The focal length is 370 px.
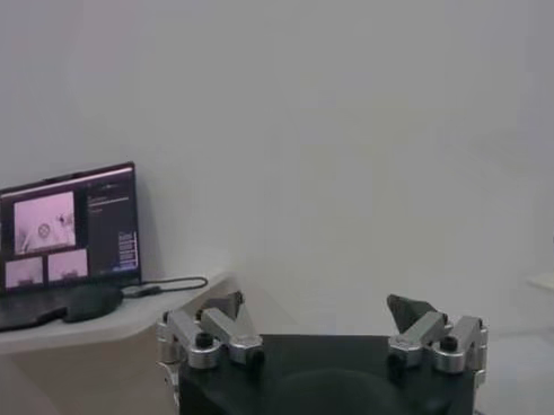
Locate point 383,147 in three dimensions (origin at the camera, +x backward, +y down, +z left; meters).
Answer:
(-0.729, -0.119, -0.211)

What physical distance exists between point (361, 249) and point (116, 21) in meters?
0.761

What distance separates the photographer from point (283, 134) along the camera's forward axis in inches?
30.75

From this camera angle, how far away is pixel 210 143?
82.3 cm

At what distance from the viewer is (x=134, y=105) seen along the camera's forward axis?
87.4cm

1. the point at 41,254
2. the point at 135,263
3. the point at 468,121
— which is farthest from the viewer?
the point at 41,254

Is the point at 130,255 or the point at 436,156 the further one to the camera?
the point at 130,255

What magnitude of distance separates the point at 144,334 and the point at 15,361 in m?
0.360

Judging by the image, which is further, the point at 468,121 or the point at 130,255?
the point at 130,255

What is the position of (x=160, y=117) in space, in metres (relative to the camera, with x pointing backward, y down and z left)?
(-0.856, -0.201, 0.259)

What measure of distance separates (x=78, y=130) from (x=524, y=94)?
0.962 metres

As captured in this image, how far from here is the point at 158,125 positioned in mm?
857

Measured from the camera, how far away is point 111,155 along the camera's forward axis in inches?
34.91

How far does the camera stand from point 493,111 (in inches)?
26.67

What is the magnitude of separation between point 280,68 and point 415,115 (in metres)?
0.296

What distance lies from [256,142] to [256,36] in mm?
227

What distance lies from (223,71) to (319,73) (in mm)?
211

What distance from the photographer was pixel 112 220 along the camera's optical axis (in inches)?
32.15

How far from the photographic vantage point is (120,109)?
88.3 cm

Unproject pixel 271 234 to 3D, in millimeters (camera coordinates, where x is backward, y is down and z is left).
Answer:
(-783, 56, 10)

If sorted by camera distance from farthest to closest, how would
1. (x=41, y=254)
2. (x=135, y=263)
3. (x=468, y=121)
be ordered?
(x=41, y=254)
(x=135, y=263)
(x=468, y=121)

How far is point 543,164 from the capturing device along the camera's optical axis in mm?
653

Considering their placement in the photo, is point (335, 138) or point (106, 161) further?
point (106, 161)
